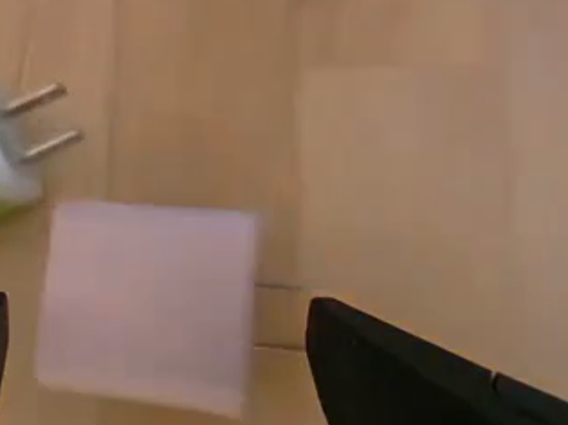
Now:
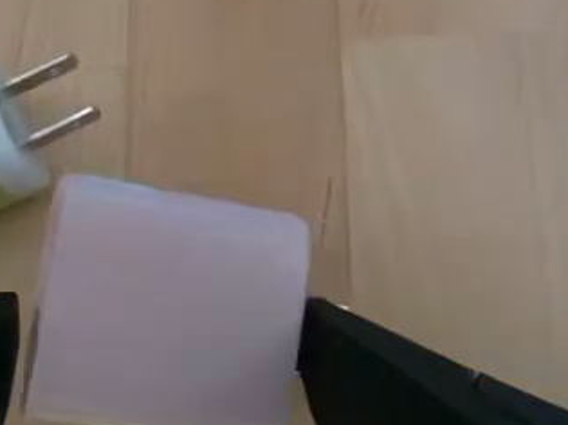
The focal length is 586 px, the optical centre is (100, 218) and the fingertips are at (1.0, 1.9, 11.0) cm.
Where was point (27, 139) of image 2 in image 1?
[22, 156]
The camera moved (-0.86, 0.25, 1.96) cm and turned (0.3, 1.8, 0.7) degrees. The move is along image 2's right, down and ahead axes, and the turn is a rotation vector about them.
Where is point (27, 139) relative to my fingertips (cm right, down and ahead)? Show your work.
Same point in image 1: (22, 156)
Lens distortion: small
Without the rotation = (22, 156) rotated by (-0.3, -1.8, -0.7) degrees = (2, 160)
Shift in x = 2 − 27 = -25 px
Pixels from centre = 2 − 100 = -98 px
Depth = (focal length × move right − pixels from centre × move ahead) ÷ shift = (586 × (-0.86) − (-98) × 1.96) ÷ (-25) = (-503.96 − (-192.08)) ÷ (-25) = -311.88 ÷ (-25) = 12.5 cm
Right of the camera = (x − centre x) × depth ÷ focal length = (27 − 100) × 12.5 ÷ 586 = -1.6 cm
Down from the camera = (y − centre y) × depth ÷ focal length = (139 − 218) × 12.5 ÷ 586 = -1.7 cm
From the fingertips = (right, down, depth) − fingertips = (-1.6, -1.7, 12.5) − (1.0, 1.9, 11.0) = (-2.6, -3.6, 1.5) cm
If I closed now, would that point be between the fingertips? no
